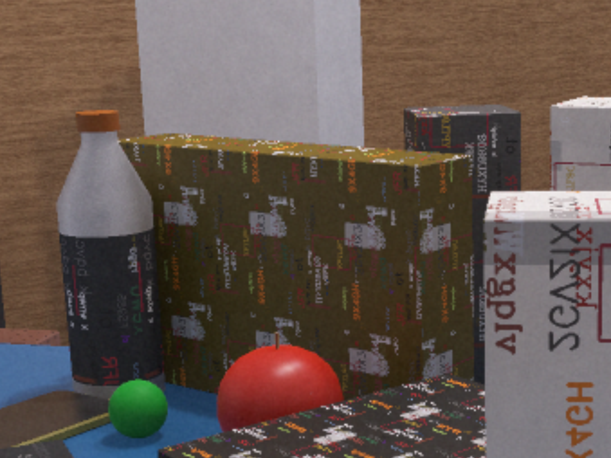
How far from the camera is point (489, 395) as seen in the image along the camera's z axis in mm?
550

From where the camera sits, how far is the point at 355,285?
0.894 m

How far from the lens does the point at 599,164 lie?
2.716ft

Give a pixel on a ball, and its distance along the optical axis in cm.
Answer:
(137,410), 89.1 cm

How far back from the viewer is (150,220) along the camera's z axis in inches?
38.98

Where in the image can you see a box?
[310, 256]

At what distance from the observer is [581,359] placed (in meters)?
0.540

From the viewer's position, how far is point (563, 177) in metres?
0.841

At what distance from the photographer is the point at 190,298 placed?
100.4cm

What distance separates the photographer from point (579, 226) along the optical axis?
0.531 meters

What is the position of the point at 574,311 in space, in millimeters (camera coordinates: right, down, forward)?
(110, 33, 537)
